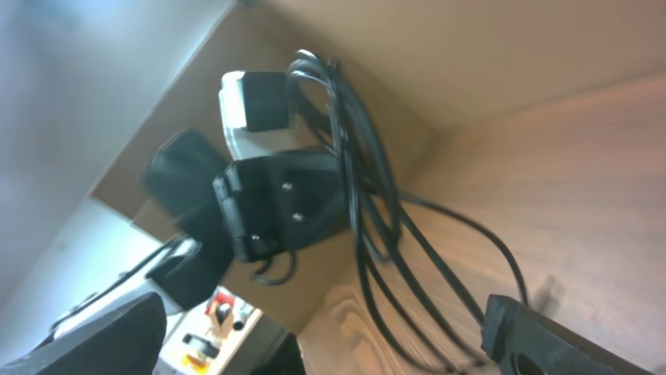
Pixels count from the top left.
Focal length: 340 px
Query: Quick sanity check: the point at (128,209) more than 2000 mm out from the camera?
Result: No.
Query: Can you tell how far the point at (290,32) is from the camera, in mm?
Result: 1031 mm.
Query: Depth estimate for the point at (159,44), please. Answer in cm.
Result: 220.5 cm.
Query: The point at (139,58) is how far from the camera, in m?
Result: 2.197 m.
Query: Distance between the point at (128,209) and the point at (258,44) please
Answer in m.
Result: 0.623 m.
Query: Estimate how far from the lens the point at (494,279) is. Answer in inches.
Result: 20.7 in.
